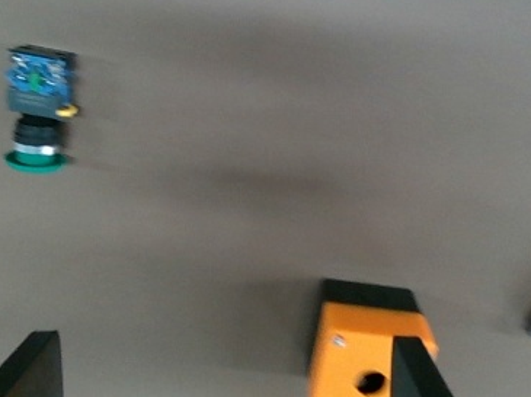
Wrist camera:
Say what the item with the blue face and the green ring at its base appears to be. It appears to be a small electronic device, possibly a camera module with a lens.
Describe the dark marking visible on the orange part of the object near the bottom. There is a round black spot or hole on the orange part.
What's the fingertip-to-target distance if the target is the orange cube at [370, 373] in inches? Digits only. 10.1
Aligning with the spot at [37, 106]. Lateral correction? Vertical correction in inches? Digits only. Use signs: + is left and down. (5.2, -2.4)
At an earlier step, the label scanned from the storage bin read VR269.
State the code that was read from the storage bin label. VR269
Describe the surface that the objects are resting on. The objects are on a plain, greyish surface with soft shadows.
